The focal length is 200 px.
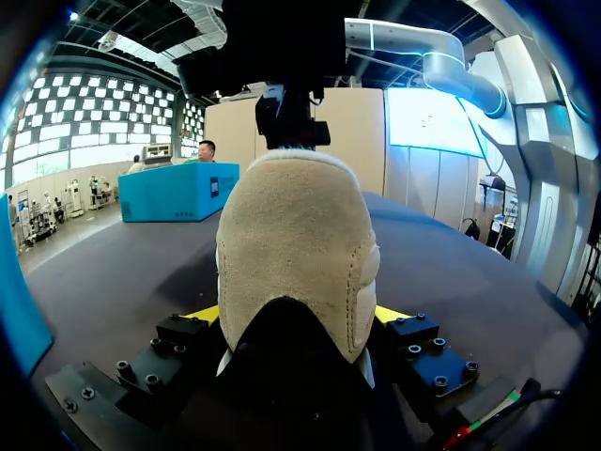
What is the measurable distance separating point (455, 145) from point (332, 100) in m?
1.432

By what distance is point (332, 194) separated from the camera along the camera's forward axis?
3.19 inches

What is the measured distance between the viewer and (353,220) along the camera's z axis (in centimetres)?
8.3

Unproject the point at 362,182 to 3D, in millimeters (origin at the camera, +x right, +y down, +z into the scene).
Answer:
(724, -543, 2154)

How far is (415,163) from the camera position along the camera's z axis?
6.564ft

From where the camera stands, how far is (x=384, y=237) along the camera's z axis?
0.347 meters

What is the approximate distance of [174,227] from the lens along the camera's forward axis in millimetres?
387

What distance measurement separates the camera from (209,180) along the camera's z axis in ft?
1.557

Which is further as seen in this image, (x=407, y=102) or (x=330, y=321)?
(x=407, y=102)

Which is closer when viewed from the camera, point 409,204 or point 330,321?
point 330,321

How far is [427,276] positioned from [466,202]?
278.1 centimetres

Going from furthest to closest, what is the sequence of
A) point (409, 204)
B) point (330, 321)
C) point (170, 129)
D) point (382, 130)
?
point (170, 129), point (409, 204), point (382, 130), point (330, 321)

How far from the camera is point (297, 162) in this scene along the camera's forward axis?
81mm

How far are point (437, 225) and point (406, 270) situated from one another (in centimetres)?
31.5

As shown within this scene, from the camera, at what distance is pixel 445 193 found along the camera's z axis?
2.026 metres

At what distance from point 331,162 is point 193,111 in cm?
737.0

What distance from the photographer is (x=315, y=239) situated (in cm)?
8.1

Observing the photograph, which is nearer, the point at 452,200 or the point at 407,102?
the point at 407,102

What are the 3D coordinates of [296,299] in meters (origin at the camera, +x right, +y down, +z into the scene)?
(-0.001, 0.028, 0.077)

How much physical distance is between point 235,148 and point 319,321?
2718mm

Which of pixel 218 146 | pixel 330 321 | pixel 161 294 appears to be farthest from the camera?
pixel 218 146

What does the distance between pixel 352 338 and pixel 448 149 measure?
6.723 feet

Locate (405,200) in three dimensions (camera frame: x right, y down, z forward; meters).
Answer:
(1.246, -0.346, 2.074)
